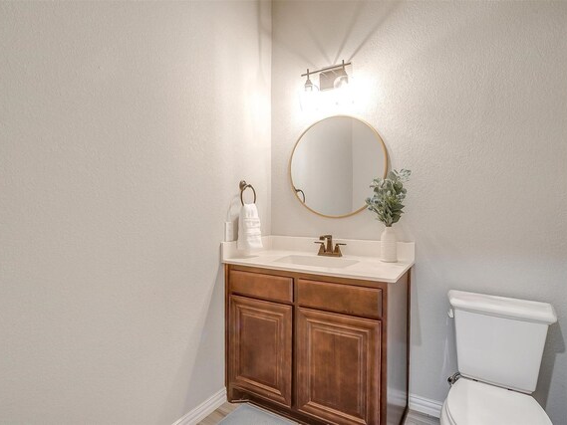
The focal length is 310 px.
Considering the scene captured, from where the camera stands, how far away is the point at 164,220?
155 centimetres

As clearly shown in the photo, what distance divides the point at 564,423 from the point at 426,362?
2.10ft

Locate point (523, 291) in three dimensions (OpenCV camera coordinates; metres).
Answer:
(1.25, 0.41, 1.65)

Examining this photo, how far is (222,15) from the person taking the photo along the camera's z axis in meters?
1.91

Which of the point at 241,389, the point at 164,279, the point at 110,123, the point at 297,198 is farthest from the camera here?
the point at 297,198

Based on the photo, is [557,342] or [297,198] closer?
[557,342]

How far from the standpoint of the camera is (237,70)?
205 centimetres

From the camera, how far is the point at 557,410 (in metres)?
1.60

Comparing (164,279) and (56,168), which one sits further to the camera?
(164,279)

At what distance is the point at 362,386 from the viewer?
58.7 inches

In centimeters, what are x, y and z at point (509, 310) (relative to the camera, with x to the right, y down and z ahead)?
(104, 45, 146)

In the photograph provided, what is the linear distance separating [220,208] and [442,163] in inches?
53.3

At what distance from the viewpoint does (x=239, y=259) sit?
1946 millimetres

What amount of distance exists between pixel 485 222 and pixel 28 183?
6.94ft

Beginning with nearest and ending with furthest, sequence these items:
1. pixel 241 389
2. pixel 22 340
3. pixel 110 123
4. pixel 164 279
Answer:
pixel 22 340 < pixel 110 123 < pixel 164 279 < pixel 241 389

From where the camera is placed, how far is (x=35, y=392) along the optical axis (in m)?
1.07

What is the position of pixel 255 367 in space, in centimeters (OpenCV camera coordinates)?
(-17, 92, 182)

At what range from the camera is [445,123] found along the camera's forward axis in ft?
6.01

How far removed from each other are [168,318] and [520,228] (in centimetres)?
189

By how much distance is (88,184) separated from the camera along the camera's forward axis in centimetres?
122

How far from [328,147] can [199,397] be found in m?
1.77

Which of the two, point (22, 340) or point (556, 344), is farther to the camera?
point (556, 344)

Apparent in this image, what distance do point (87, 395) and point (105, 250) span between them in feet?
1.90
